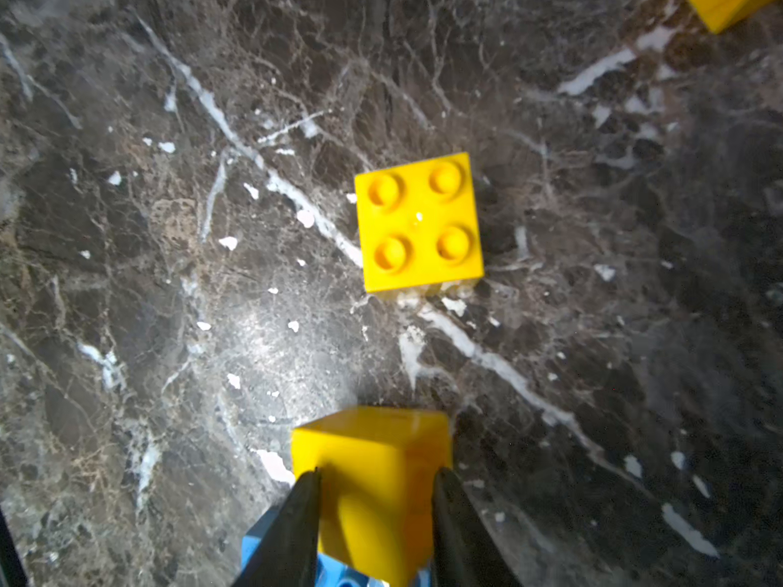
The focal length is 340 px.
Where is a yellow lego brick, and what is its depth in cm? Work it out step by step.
Position in the image: (416, 200)
Endpoints: (409, 164), (425, 284)
Apparent size = √((425 - 409)² + (284 - 164)²) = 121 px
Physical size ≈ 3.1 cm
Depth = focal length · physical size / apparent size = 340 · 3.1 / 121 = 8.7 cm
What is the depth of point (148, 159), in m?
0.158
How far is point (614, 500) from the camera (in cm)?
11.1
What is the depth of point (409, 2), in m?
0.137
